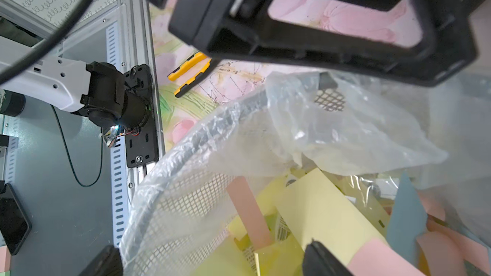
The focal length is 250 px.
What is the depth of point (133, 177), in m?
0.48
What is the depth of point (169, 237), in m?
0.15
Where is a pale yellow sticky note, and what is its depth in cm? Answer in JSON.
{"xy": [319, 214], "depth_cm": 19.7}
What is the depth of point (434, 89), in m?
0.09
